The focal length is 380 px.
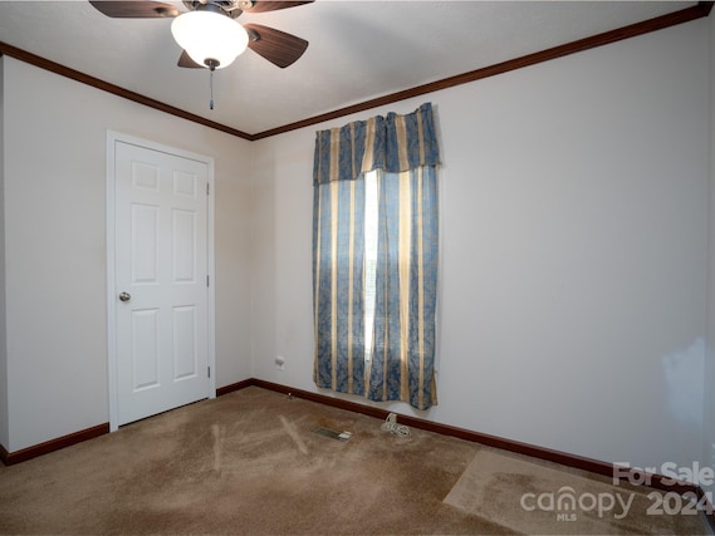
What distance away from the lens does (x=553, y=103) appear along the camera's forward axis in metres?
2.37

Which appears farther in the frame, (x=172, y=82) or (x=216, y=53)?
(x=172, y=82)

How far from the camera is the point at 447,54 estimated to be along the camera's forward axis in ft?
7.86

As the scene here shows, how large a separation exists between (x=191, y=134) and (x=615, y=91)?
10.0 feet

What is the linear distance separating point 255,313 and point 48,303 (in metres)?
1.73

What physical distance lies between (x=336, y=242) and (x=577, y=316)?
175 cm

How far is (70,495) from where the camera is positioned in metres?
1.92

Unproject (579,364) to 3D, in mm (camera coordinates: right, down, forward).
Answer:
(1293, 565, 2293)

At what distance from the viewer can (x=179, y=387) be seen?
10.2ft

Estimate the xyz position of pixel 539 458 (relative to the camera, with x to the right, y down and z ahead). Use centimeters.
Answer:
(110, 116, 238)

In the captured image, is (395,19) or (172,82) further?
(172,82)

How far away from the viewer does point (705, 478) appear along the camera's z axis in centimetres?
194

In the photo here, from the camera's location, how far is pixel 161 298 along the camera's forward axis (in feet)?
9.81

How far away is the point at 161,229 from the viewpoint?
117 inches

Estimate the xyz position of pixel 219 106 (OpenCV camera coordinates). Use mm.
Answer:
(-1123, -1312, 3041)

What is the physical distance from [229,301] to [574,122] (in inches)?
119

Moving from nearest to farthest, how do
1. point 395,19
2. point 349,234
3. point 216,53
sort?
point 216,53 < point 395,19 < point 349,234

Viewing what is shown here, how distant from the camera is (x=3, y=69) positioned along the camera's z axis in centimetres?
216

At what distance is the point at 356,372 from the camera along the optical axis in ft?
9.99

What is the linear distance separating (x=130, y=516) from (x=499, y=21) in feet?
10.3

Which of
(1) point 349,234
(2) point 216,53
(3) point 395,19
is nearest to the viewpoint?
(2) point 216,53

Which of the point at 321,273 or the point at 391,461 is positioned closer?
the point at 391,461

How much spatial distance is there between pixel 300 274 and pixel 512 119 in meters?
2.05
